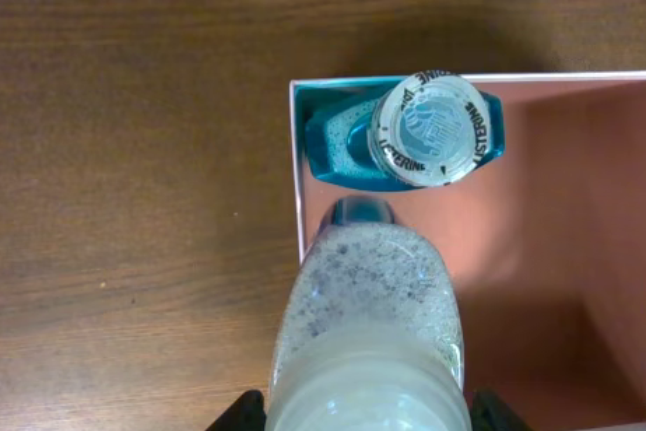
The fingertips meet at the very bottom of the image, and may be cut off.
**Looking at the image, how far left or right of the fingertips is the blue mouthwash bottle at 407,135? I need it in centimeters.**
1.0 cm right

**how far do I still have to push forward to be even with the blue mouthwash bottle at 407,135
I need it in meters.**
0.053 m

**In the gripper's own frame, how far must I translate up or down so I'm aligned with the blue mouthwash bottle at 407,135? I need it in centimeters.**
4.7 cm up

